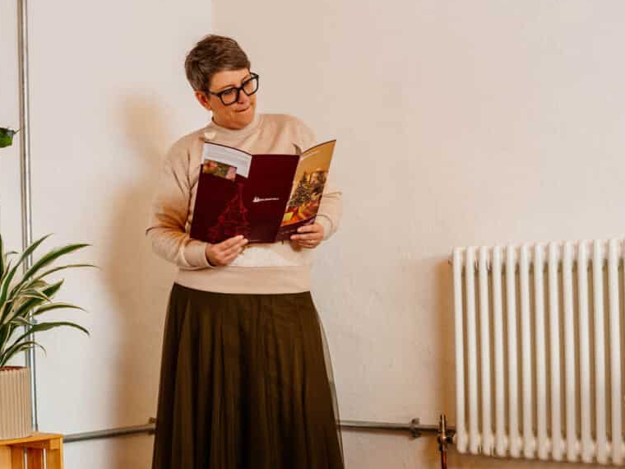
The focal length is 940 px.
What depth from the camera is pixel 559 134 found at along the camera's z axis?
2.56 metres

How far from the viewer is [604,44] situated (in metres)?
2.49

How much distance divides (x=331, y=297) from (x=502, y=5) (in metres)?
1.02

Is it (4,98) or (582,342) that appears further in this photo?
(4,98)

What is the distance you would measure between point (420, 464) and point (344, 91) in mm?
1191

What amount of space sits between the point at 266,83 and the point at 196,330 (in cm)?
109

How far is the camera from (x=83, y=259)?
2923 mm

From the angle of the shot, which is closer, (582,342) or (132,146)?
(582,342)

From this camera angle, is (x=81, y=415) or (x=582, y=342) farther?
(x=81, y=415)

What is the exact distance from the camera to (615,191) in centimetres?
245

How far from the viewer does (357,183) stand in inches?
117

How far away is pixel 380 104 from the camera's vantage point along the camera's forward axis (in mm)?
2947

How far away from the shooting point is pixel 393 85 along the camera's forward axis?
2.92 meters

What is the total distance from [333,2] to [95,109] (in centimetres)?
84

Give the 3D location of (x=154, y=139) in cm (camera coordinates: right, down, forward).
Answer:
(-53, -32, 317)

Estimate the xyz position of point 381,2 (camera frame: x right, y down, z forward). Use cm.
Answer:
(21, -71, 296)

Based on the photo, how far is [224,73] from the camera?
2.51 meters

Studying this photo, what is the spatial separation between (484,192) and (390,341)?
0.54 meters

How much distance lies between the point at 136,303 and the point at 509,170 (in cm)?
127

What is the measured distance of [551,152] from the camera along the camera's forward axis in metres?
2.57

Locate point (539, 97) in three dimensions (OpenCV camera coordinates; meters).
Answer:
(0.61, -0.37, 2.60)
